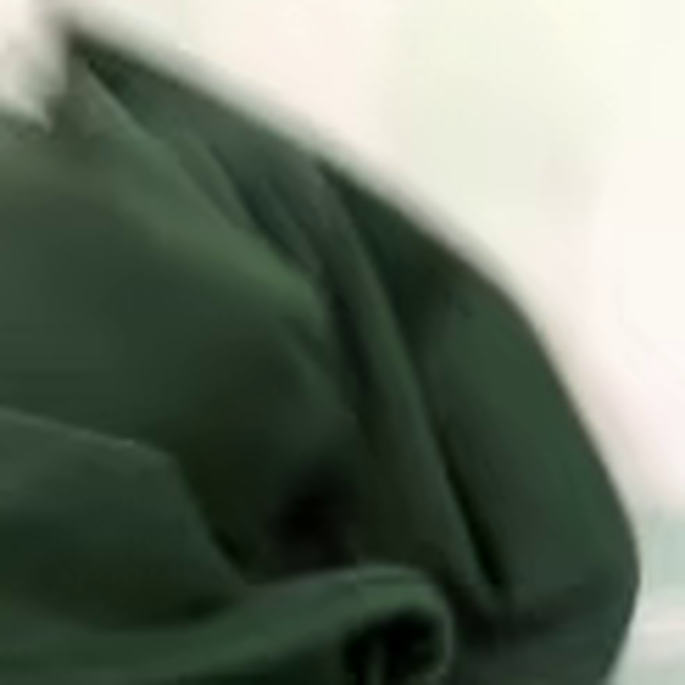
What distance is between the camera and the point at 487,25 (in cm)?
22.5

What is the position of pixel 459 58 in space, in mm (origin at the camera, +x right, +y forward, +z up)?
(20, 223, 48)

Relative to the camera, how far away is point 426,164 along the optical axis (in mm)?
229

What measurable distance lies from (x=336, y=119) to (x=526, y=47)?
1.52 inches

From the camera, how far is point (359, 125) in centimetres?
23.5

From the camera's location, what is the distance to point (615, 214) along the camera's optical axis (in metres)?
0.212

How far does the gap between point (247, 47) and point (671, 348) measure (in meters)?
0.099

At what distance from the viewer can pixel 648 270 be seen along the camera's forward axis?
0.208 m

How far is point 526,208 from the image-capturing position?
0.220 metres

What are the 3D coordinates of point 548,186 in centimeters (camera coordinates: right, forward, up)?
(3.5, 21.8, 2.6)

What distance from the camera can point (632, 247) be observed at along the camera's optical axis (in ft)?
0.688

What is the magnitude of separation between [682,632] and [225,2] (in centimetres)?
14.3

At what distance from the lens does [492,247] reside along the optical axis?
8.75 inches

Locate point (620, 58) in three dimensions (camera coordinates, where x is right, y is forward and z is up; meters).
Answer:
(0.045, 0.213, 0.046)

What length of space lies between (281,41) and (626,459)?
0.100 m

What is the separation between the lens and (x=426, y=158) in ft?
0.752
